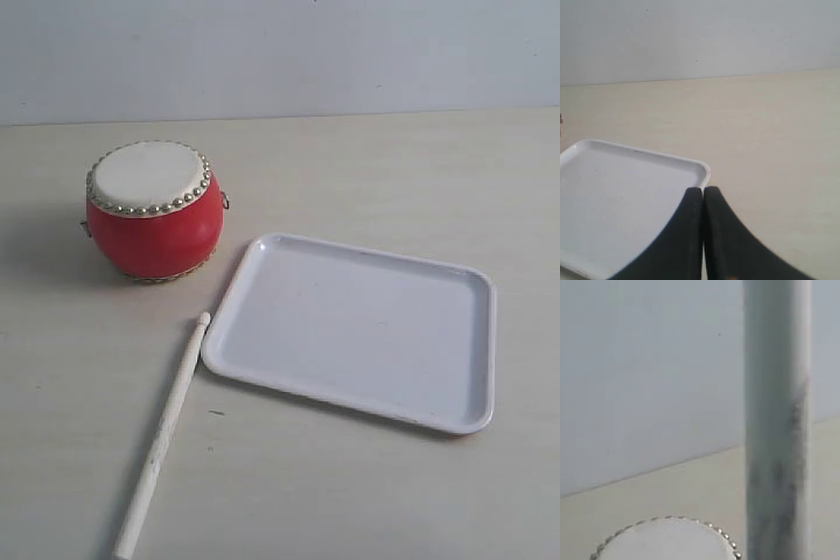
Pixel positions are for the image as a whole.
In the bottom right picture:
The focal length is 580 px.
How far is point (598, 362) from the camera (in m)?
0.626
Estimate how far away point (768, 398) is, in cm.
10.2
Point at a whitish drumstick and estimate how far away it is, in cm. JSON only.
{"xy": [776, 389], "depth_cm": 10.2}
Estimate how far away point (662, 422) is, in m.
0.708
